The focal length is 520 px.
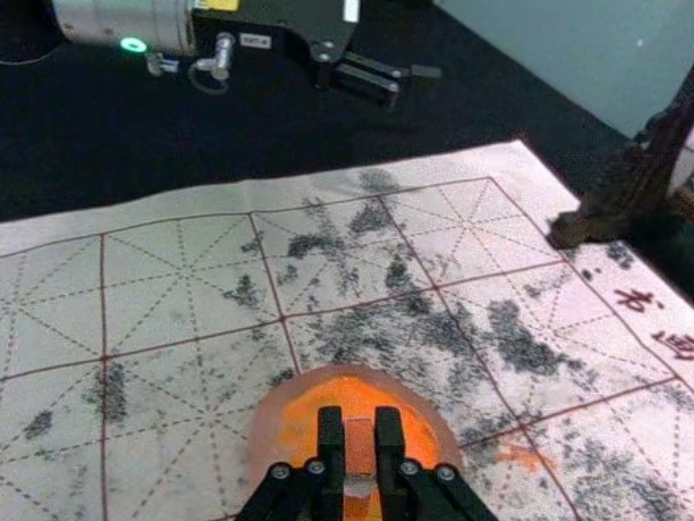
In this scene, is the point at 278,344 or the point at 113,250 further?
the point at 113,250

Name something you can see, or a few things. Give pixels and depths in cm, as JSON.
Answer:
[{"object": "small orange-ended block", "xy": [357, 443], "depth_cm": 15.2}]

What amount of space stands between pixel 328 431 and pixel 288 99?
406mm

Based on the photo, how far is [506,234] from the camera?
1.217ft

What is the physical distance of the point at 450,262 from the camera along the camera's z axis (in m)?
0.347

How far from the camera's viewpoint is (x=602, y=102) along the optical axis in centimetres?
49.9

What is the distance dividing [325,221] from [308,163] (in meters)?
0.074

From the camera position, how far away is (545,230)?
37.7cm

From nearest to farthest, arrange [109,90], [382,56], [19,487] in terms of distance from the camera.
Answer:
[19,487], [109,90], [382,56]

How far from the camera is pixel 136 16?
0.947 feet

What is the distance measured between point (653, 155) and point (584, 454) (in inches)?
7.32

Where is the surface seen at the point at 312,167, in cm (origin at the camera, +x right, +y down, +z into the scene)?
(-2.8, -7.5, 41.7)

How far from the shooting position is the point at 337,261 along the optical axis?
341mm

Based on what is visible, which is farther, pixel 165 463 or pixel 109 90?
pixel 109 90

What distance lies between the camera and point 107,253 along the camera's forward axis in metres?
0.332

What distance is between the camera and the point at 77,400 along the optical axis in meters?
0.257

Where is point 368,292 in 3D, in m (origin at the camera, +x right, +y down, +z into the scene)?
(0.013, 0.020, 0.323)

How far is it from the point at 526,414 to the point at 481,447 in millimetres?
32
